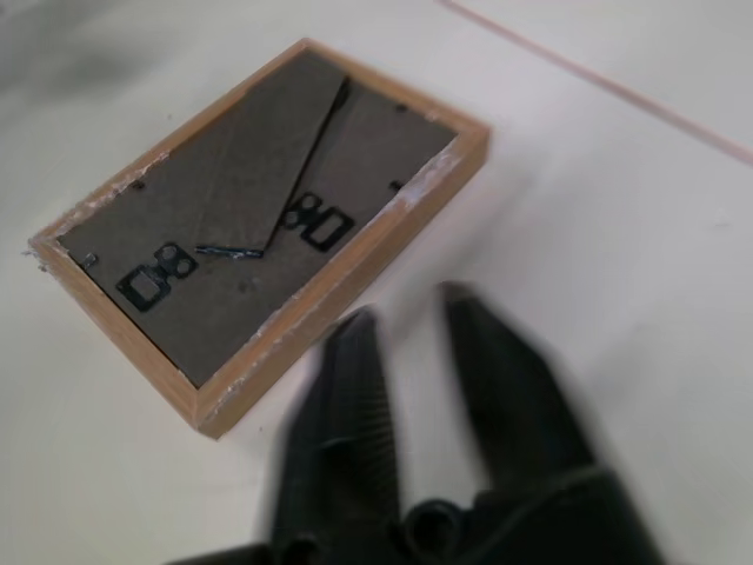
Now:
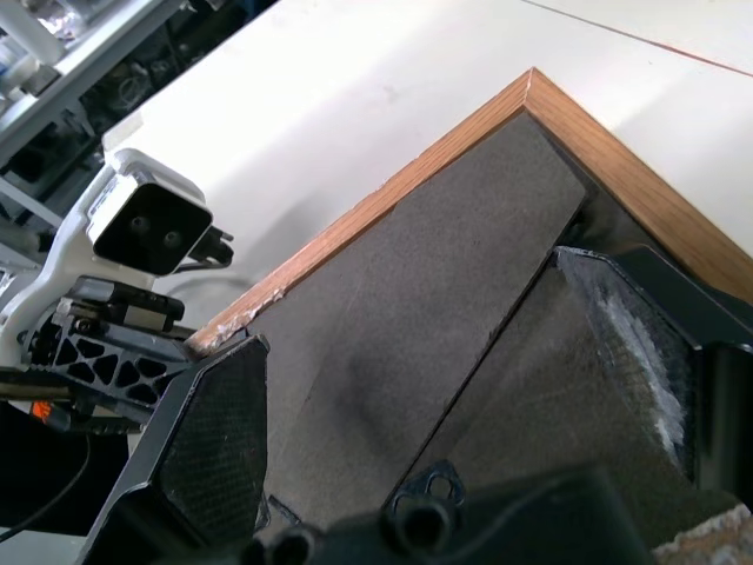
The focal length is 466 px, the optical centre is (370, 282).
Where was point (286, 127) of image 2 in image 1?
out of view
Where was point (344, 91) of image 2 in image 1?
out of view
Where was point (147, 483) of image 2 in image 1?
on the gripper
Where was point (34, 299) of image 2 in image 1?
out of view
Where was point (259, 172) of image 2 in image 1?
out of view
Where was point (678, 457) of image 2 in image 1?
on the gripper
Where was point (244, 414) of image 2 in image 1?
on the gripper
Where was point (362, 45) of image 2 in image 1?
out of view
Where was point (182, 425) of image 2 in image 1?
on the gripper
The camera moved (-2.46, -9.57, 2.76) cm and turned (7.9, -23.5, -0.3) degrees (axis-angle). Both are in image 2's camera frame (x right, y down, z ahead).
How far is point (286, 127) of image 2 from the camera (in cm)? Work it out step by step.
Match in image 1: out of view, so can't triangulate
Depth by eye ~ 37.1 cm
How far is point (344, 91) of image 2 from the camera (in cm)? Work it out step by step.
Match in image 1: out of view, so can't triangulate
Depth by eye ~ 37.6 cm
